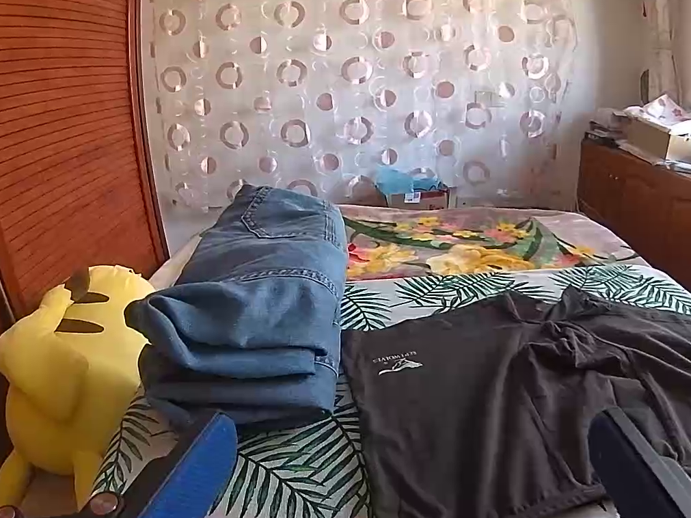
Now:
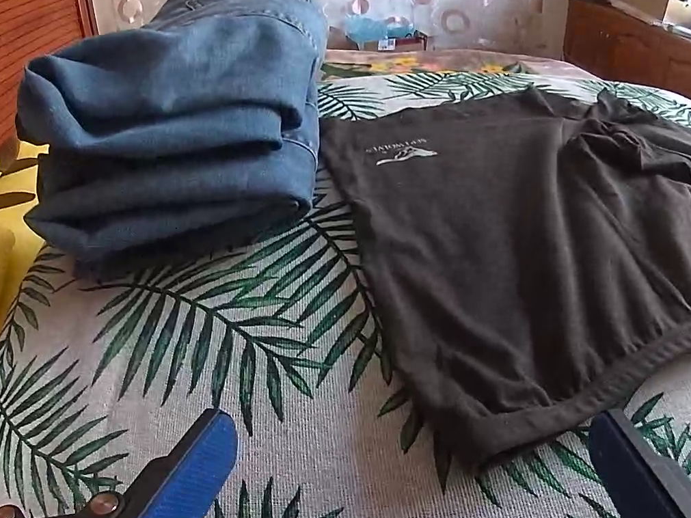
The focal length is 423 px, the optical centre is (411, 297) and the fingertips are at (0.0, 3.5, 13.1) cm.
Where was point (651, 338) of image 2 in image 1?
[535, 503]
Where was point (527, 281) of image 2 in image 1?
[461, 466]
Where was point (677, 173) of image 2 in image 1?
[608, 366]
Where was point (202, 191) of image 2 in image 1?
[264, 400]
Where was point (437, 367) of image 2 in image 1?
[398, 515]
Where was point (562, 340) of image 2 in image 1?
[474, 504]
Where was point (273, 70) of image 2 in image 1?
[309, 323]
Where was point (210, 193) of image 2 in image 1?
[269, 401]
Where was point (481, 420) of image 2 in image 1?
out of view
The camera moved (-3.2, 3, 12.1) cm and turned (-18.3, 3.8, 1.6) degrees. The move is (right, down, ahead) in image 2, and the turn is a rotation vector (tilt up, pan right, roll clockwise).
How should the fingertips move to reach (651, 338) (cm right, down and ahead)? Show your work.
In image 1: (535, 503)
Lens distortion: large, but it mostly cancels out here
Corrected for the turn = (535, 503) rotated by (18.3, -3.8, -1.6) degrees = (498, 349)
Disparity in x = 498 − 651 = -153 px
Pixels from centre = 498 − 411 = 87 px
Depth = (focal length × move right − pixels from centre × move ahead) / disparity = (423 × (-3.2) − 87 × 12.1) / (-153) = (-1353.6 − 1052.7) / (-153) = -2406.3 / (-153) = 15.7 cm
Right of the camera ≈ 10.1 cm
Down from the camera ≈ 1.7 cm
Offset = (right, down, depth) − fingertips = (10.1, 1.7, 15.7) − (0.0, 3.5, 13.1) = (10.1, -1.8, 2.6) cm
Would the fingertips close on that exact spot? no
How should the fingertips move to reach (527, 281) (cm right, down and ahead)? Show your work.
In image 1: (461, 466)
Lens distortion: small
Corrected for the turn = (461, 466) rotated by (18.3, -3.8, -1.6) degrees = (433, 321)
Disparity in x = 433 − 527 = -94 px
Pixels from centre = 433 − 411 = 22 px
Depth = (focal length × move right − pixels from centre × move ahead) / disparity = (423 × (-3.2) − 22 × 12.1) / (-94) = (-1353.6 − 266.2) / (-94) = -1619.8 / (-94) = 17.2 cm
Right of the camera ≈ 4.9 cm
Down from the camera ≈ -0.7 cm
Offset = (right, down, depth) − fingertips = (4.9, -0.7, 17.2) − (0.0, 3.5, 13.1) = (4.9, -4.2, 4.1) cm
Would the fingertips close on that exact spot? no
